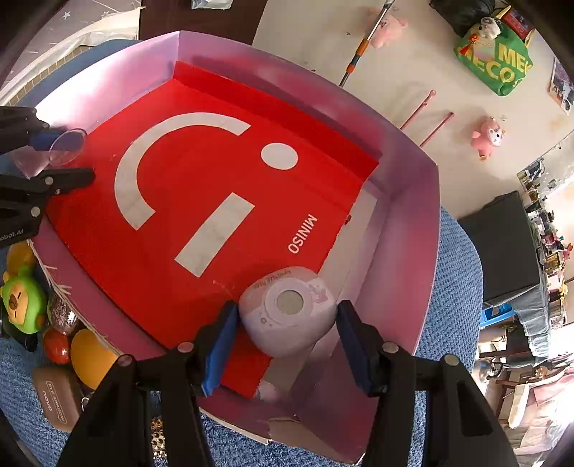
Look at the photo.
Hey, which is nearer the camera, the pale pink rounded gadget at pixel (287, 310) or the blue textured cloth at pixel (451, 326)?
the pale pink rounded gadget
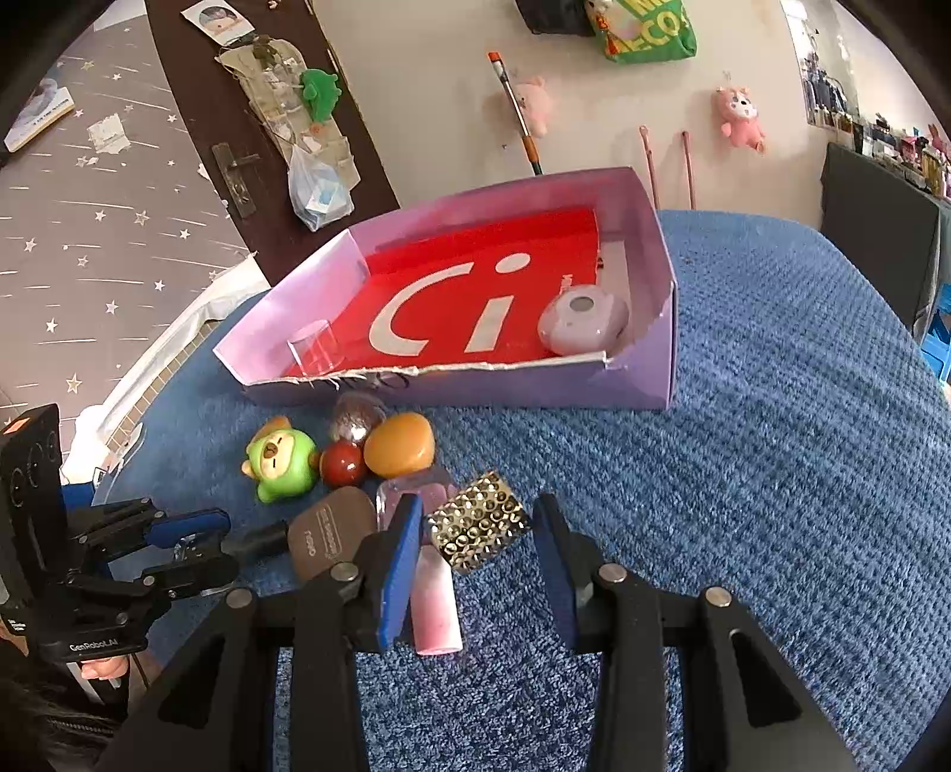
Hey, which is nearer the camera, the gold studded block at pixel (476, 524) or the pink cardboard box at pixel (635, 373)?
the gold studded block
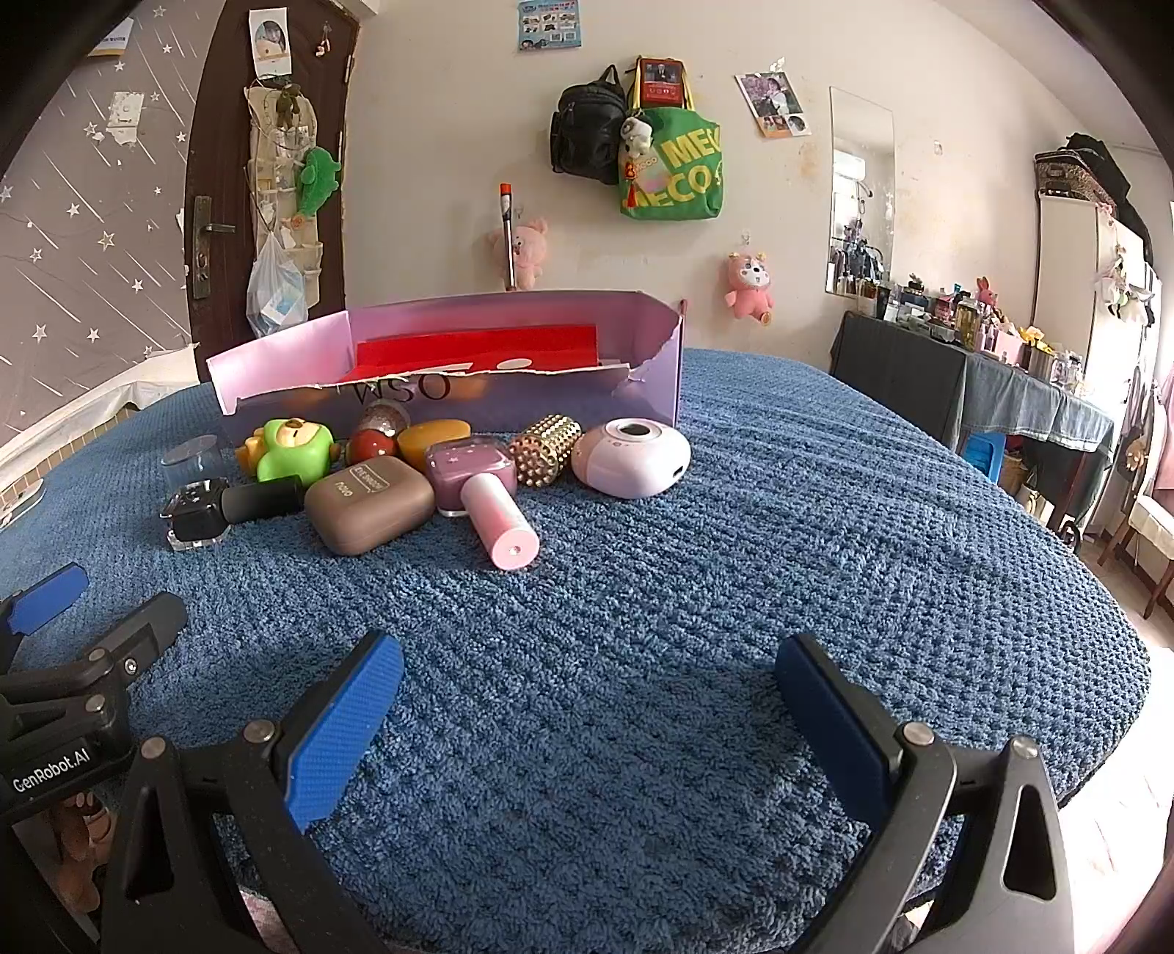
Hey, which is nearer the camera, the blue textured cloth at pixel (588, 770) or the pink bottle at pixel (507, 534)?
the blue textured cloth
